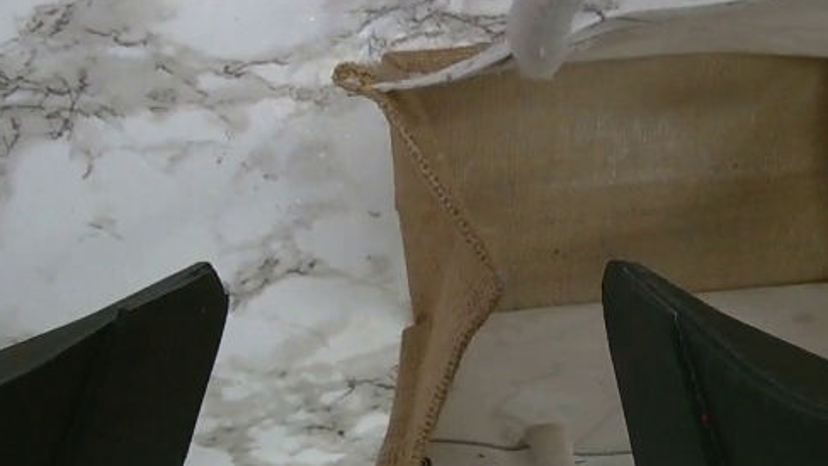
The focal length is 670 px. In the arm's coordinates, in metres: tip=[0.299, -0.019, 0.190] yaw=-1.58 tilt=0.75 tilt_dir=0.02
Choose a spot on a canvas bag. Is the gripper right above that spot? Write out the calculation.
Canvas bag: pixel (772, 148)
Going straight down, the gripper lands at: (438, 184)
Error right in the picture ≈ 0.160 m
Error up in the picture ≈ 0.016 m
Picture right, in the arm's axes = (cos(yaw), sin(yaw)) = (cos(-1.58), sin(-1.58)) = (-0.009, -1.000)
Picture up, in the arm's axes = (-sin(yaw), cos(yaw)) = (1.000, -0.009)
Move = error right × picture right + error up × picture up = 0.160 × (-0.009, -1.000) + 0.016 × (1.000, -0.009) = (0.015, -0.160) m
Target = tip + move = (0.299, -0.019) + (0.015, -0.160) = (0.314, -0.179) m
Length of the move = √(0.015² + (-0.160)²) = 0.161 m
Lined up (within 0.02 m)? 0.161 ≥ 0.02, so no
